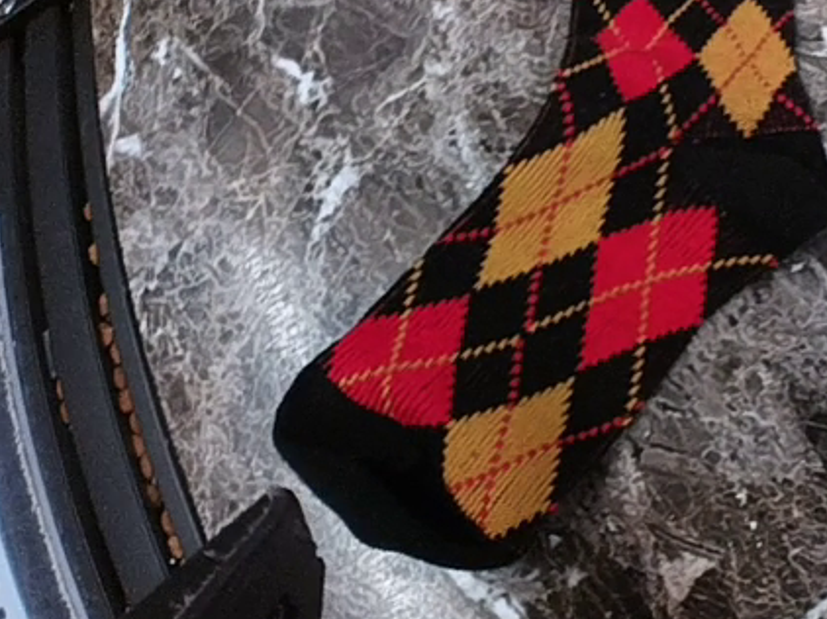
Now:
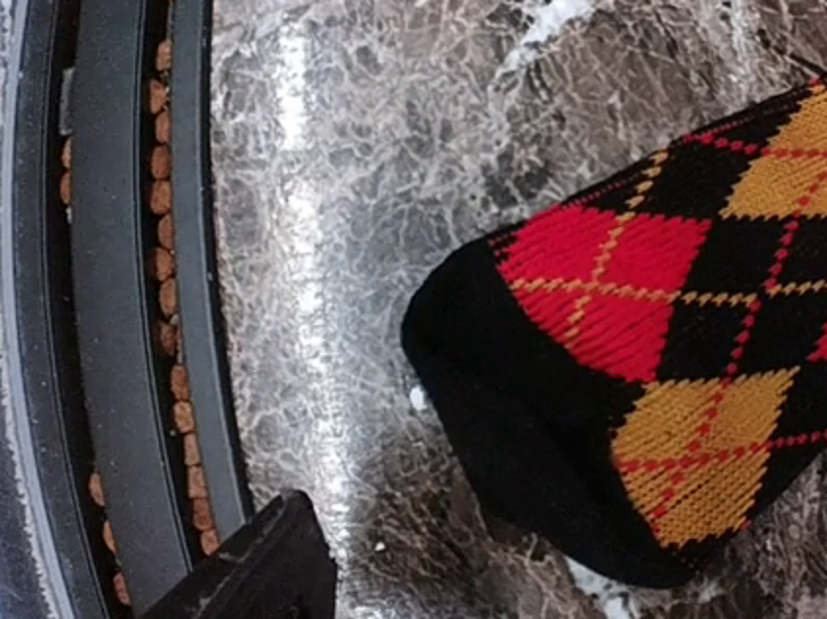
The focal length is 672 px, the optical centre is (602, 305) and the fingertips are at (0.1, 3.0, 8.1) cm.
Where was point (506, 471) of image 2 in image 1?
[373, 517]
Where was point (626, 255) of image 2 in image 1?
[413, 339]
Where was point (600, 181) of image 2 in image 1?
[383, 295]
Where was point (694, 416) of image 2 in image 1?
[490, 436]
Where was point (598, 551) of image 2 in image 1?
[444, 554]
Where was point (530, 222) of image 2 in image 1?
[342, 339]
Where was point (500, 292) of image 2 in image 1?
[333, 392]
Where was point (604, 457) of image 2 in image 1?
[440, 486]
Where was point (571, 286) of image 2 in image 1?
[377, 372]
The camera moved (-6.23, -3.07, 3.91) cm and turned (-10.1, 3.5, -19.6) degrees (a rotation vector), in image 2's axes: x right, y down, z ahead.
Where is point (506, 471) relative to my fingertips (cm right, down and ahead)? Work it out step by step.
In image 1: (373, 517)
Lens distortion: too large to triangulate
Estimated depth ~ 12.6 cm
Right of the camera = (x - centre x) * depth / focal length = (506 - 602) * 12.6 / 672 = -1.8 cm
Down from the camera = (y - centre y) * depth / focal length = (471 - 305) * 12.6 / 672 = 3.1 cm
Offset = (right, down, depth) - fingertips = (-1.8, 3.1, 12.6) - (0.1, 3.0, 8.1) = (-1.9, 0.1, 4.5) cm
Between the fingers? no
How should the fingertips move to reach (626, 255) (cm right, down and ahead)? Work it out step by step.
In image 1: (413, 339)
Lens distortion: small
Without the rotation = (413, 339) rotated by (10.1, -3.5, 19.6) degrees = (385, 147)
Parallax in x = 385 - 626 = -241 px
Pixels from centre = 385 - 602 = -217 px
Depth = (focal length * move right - pixels from centre * move ahead) / parallax = (672 * (-6.23) - (-217) * 3.91) / (-241) = (-4186.56 - (-848.47)) / (-241) = -3338.09 / (-241) = 13.9 cm
Right of the camera = (x - centre x) * depth / focal length = (626 - 602) * 13.9 / 672 = 0.5 cm
Down from the camera = (y - centre y) * depth / focal length = (255 - 305) * 13.9 / 672 = -1.0 cm
Offset = (right, down, depth) - fingertips = (0.5, -1.0, 13.9) - (0.1, 3.0, 8.1) = (0.4, -4.0, 5.8) cm
Between the fingers? no
